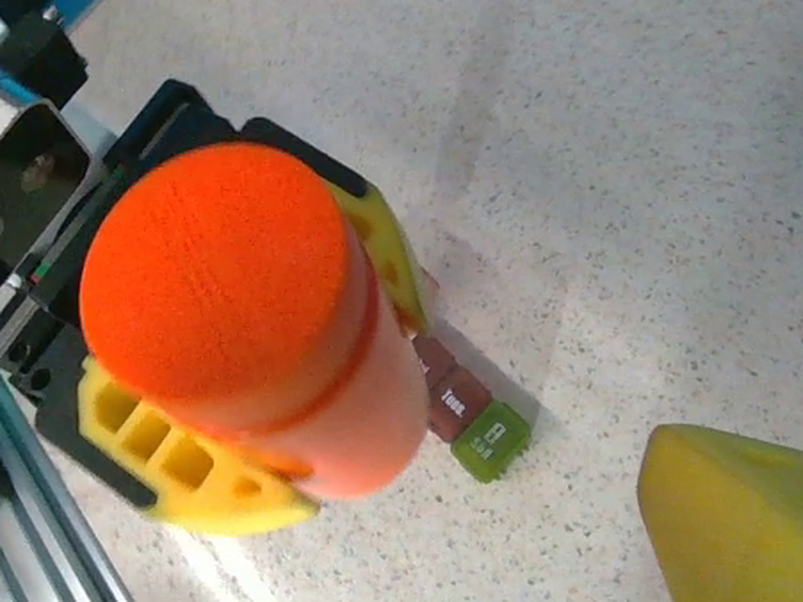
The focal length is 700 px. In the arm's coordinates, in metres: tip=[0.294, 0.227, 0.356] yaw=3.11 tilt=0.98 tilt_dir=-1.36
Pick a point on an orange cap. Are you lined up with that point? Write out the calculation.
Orange cap: pixel (214, 273)
Where the gripper would land if lowered straight down: (532, 537)
Offset right in the image ≈ -0.018 m
Offset up in the image ≈ 0.031 m
Image right, in the arm's axes = (cos(yaw), sin(yaw)) = (cos(3.11), sin(3.11)) = (-1.000, 0.032)
Image up, in the arm's axes = (-sin(yaw), cos(yaw)) = (-0.032, -1.000)
Move = offset right · image right + offset up · image up = -0.018 · (-1.000, 0.032) + 0.031 · (-0.032, -1.000) = (0.017, -0.032) m
Target = tip + move = (0.294, 0.227) + (0.017, -0.032) = (0.311, 0.195) m
Distance to move = √(0.017² + (-0.032)²) = 0.036 m
Lined up (within 0.02 m)? 0.036 ≥ 0.02, so no
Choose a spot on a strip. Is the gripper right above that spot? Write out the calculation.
Strip: pixel (469, 419)
Where the gripper would land if lowered straight down: (532, 537)
Offset right in the image ≈ -0.023 m
Offset up in the image ≈ 0.060 m
Image right, in the arm's axes = (cos(yaw), sin(yaw)) = (cos(3.11), sin(3.11)) = (-1.000, 0.032)
Image up, in the arm's axes = (-sin(yaw), cos(yaw)) = (-0.032, -1.000)
Move = offset right · image right + offset up · image up = -0.023 · (-1.000, 0.032) + 0.060 · (-0.032, -1.000) = (0.021, -0.061) m
Target = tip + move = (0.294, 0.227) + (0.021, -0.061) = (0.315, 0.166) m
Distance to move = √(0.021² + (-0.061)²) = 0.065 m
Lined up (within 0.02 m)? 0.065 ≥ 0.02, so no
